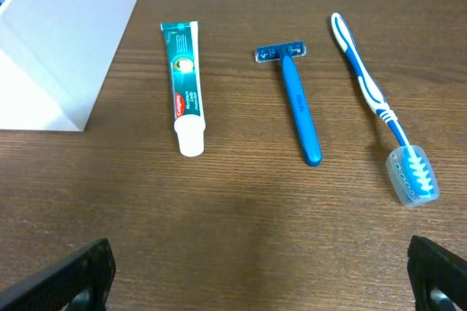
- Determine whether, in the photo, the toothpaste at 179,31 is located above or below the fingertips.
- Above
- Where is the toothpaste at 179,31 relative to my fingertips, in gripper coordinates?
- Left by 69 mm; up by 58 mm; forward by 211 mm
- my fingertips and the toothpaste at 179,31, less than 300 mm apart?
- Yes
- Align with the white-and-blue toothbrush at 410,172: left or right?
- Right
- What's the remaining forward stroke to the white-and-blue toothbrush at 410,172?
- Roughly 81 mm
